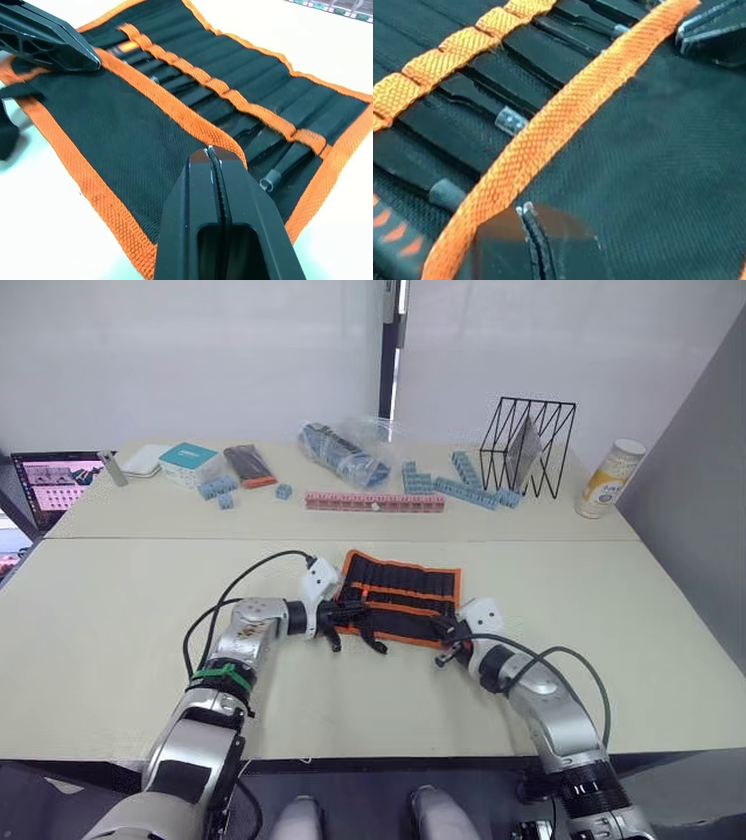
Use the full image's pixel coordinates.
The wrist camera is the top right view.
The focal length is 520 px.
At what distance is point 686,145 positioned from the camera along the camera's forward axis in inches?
5.73

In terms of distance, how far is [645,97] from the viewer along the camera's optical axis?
156 mm

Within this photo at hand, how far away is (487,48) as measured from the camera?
152mm

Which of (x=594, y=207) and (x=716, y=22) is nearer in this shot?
(x=594, y=207)

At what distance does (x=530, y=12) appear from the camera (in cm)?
16.7

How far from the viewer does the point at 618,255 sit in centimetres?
11.2

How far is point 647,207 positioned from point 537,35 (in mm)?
66

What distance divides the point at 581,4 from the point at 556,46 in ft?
0.08

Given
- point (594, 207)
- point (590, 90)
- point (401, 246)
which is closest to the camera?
point (401, 246)

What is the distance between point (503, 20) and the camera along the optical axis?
6.31 inches

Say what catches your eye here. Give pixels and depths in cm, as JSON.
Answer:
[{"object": "tweezers", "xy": [482, 101], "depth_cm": 13.6}, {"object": "orange strap", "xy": [389, 95], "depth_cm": 12.8}]

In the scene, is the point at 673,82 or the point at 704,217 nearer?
the point at 704,217

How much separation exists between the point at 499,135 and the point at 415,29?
0.05m

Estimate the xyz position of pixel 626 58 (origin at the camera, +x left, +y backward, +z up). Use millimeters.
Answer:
(-20, -166, 25)

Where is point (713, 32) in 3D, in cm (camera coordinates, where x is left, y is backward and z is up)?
(-4.5, -16.4, 3.2)

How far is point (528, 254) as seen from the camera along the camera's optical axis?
0.08 meters

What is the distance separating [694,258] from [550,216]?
4.1cm

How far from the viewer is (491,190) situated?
0.11 metres
